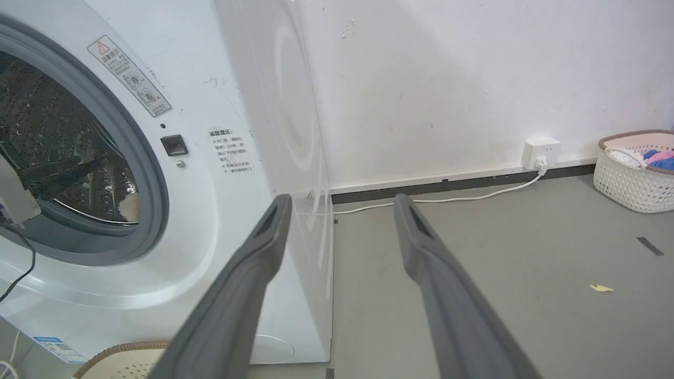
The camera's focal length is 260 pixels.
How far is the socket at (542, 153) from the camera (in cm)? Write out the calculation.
True size ≈ 10.9 cm
Edge pixels: (523, 153), (559, 153)
Apparent size = 559 − 523 = 36 px
Distance from the camera = focal length × true size / apparent size = 260 × 10.9 / 36 = 78.7 cm
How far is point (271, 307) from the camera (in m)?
0.38
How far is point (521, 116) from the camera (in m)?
0.76
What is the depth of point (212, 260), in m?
0.33
